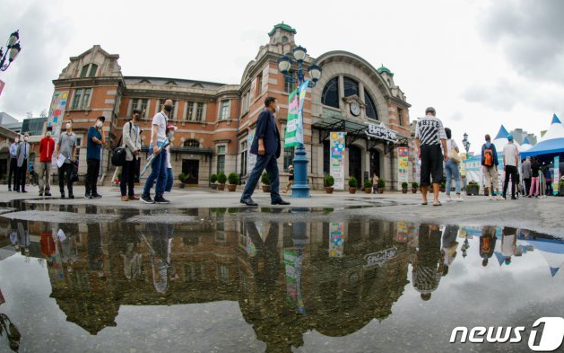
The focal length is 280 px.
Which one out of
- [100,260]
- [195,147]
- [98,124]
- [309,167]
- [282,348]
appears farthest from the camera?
[195,147]

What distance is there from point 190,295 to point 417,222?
100.0 inches

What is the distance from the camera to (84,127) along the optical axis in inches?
832

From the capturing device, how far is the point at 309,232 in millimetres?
2247

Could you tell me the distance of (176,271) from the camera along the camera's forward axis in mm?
1159

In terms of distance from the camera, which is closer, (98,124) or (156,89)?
(98,124)

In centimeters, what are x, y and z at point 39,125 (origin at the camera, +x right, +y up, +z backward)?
(-3873, 816, -4520)

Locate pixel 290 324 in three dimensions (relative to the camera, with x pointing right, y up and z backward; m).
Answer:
(0.02, -0.39, -0.75)

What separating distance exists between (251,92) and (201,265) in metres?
20.6

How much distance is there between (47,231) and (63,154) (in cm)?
587

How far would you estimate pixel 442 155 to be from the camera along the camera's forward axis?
557 cm

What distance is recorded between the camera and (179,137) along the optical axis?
76.5 feet

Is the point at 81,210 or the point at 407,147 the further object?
the point at 407,147

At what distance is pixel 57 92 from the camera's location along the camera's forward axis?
21.8 meters

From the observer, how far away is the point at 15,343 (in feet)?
2.05

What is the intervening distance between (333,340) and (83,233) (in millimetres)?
1989

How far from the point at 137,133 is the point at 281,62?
17.6ft

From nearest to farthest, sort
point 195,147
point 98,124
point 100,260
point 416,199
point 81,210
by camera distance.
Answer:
point 100,260 < point 81,210 < point 98,124 < point 416,199 < point 195,147

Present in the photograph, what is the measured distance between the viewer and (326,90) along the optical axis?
2061 cm

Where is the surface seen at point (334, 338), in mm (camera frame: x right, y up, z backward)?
(130, -397, -696)

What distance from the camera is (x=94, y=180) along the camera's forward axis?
657 cm

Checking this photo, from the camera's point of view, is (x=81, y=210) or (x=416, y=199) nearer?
(x=81, y=210)

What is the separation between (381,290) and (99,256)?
4.26 ft
